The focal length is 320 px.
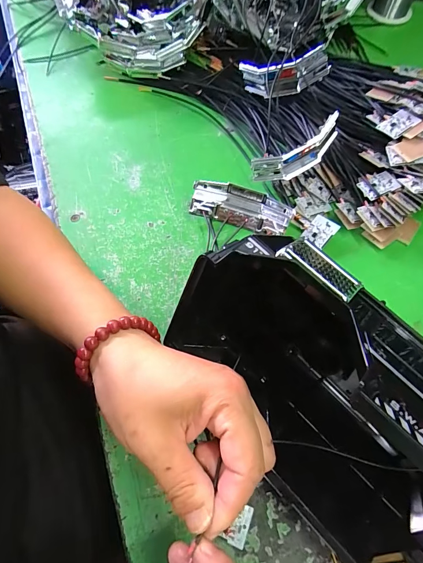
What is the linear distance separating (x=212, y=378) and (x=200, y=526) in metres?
0.070

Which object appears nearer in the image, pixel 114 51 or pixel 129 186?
pixel 129 186

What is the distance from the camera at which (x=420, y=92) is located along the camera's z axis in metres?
0.328

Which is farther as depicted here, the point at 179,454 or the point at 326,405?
the point at 326,405

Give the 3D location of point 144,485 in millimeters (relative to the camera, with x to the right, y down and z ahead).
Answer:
(-49, 149, 236)

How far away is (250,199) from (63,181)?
0.204m

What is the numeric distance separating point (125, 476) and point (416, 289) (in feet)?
0.972

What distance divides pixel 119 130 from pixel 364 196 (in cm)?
28.5

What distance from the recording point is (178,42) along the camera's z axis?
396 millimetres

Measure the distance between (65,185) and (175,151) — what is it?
12.7 cm

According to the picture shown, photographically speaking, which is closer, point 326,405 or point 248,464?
point 248,464

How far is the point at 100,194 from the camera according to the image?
0.344 metres

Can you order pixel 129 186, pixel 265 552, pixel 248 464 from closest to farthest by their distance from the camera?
pixel 248 464
pixel 265 552
pixel 129 186

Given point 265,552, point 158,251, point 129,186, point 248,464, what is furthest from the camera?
point 129,186

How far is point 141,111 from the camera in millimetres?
399

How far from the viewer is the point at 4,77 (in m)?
0.735

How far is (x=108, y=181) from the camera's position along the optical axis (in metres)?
0.352

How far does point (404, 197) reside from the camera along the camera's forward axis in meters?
0.307

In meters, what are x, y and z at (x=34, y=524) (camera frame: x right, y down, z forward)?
(-0.128, 0.176, 0.234)

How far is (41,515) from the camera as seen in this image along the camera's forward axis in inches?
9.48

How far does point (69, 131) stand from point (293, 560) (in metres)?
0.461

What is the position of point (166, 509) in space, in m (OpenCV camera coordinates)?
(-0.032, 0.162, 0.230)

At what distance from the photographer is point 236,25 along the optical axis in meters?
0.397
